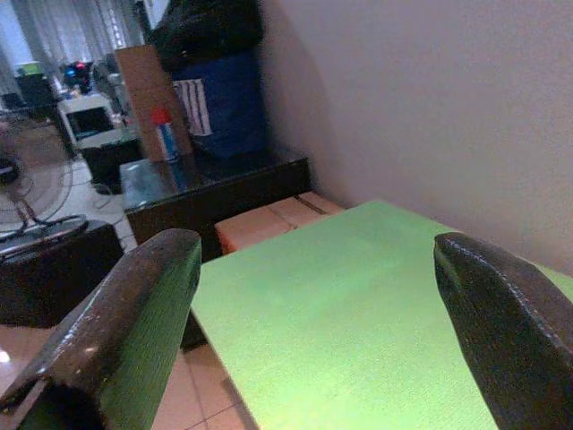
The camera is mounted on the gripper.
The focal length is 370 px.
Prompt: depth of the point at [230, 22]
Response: Approximately 100.2 cm

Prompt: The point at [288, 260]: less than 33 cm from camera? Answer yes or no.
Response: No

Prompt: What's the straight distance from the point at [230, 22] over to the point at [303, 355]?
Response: Approximately 92.5 cm

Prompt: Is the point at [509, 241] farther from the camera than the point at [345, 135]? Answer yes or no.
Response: No

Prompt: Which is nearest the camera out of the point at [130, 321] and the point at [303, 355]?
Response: The point at [130, 321]

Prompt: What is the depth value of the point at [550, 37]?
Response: Approximately 45.5 cm

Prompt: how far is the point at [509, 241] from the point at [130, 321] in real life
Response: Approximately 65.2 cm

